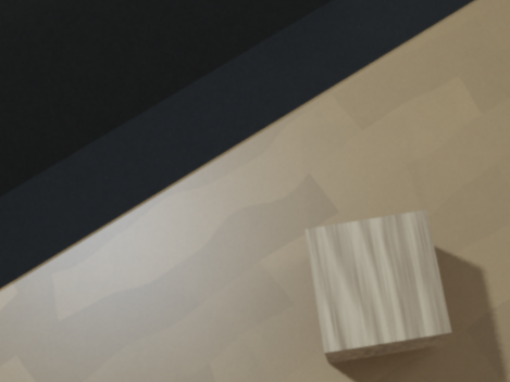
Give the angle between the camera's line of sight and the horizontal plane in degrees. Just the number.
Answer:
72
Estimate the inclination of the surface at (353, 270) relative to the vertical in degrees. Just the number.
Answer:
90
